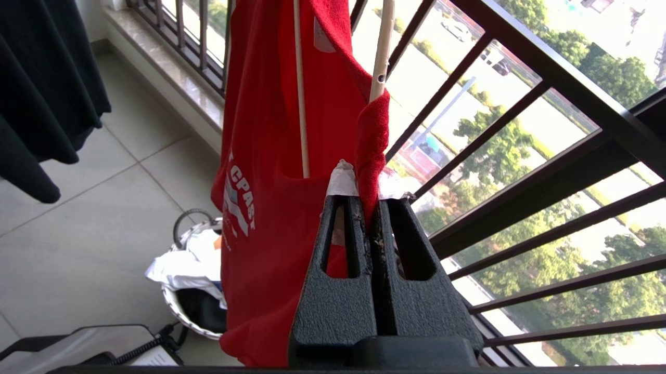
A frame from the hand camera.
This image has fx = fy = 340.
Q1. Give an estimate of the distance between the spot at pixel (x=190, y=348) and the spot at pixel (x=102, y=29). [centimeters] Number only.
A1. 135.5

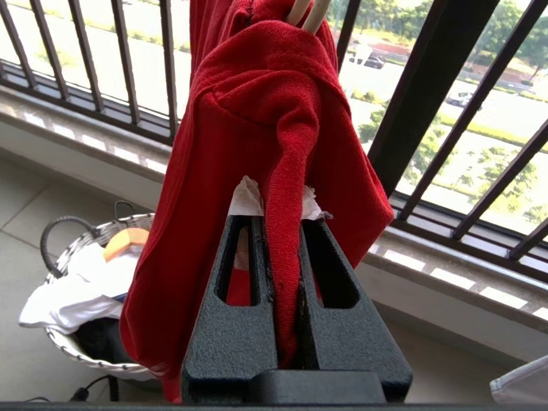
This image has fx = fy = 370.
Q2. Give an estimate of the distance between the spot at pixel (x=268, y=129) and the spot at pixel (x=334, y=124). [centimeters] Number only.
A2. 2.5

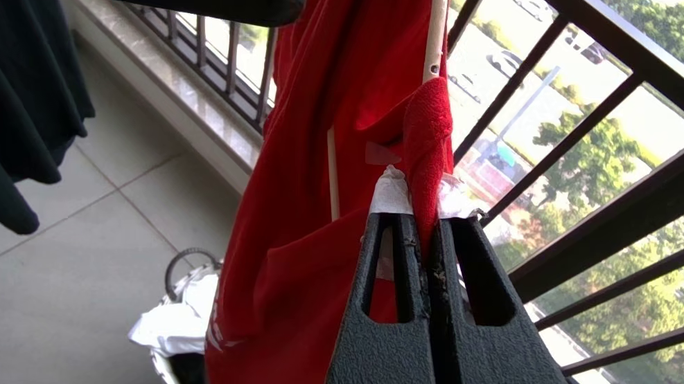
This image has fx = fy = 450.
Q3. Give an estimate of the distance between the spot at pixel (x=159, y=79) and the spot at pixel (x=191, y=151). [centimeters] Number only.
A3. 24.3

